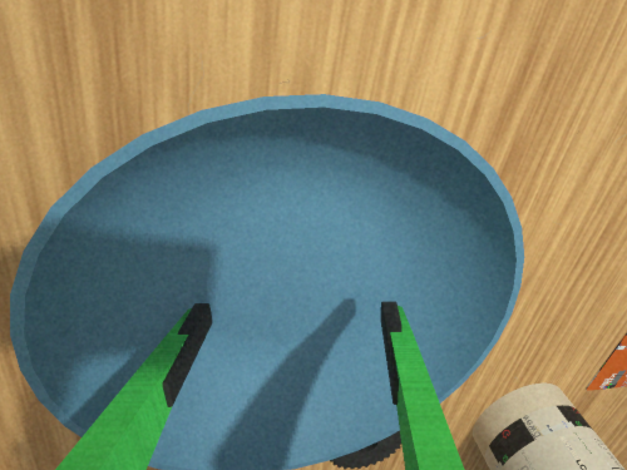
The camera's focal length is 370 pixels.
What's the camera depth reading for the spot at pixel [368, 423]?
About 17.1 centimeters.
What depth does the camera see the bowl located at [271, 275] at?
14.7 centimeters or so.
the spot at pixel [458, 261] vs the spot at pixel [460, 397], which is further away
The spot at pixel [460, 397] is further.
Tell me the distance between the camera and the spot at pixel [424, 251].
It's 14.6 centimeters away.
